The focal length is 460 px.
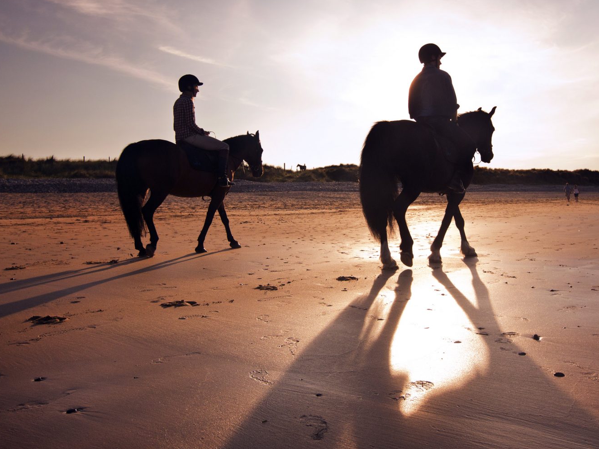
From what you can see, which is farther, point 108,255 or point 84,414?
point 108,255

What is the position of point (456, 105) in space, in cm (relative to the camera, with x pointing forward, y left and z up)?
(620, -221, 168)

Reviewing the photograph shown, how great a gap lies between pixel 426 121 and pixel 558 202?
2571cm

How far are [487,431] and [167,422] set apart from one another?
1274 millimetres

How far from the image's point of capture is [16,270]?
18.6 ft

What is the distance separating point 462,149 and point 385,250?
1.95 metres

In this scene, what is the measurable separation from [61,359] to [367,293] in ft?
8.22

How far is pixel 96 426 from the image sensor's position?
193cm

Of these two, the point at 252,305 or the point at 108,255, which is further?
the point at 108,255

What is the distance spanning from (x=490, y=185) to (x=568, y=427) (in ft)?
161

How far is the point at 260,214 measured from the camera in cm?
1615

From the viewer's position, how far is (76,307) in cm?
393

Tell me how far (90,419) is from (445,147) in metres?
5.28

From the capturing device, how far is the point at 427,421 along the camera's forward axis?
1878mm

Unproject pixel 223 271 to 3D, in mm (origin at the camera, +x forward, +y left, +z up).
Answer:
(5538, 879, -548)

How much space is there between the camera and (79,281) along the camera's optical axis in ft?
16.5

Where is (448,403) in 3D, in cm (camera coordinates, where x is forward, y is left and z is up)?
(204, -67, -79)

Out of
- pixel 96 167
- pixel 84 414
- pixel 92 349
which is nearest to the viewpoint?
pixel 84 414

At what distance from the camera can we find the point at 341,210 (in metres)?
18.4

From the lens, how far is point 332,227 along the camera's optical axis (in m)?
11.4

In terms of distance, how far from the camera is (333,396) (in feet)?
7.03

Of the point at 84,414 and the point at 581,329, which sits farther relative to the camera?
the point at 581,329

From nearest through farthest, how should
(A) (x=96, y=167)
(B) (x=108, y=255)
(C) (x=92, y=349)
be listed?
(C) (x=92, y=349), (B) (x=108, y=255), (A) (x=96, y=167)
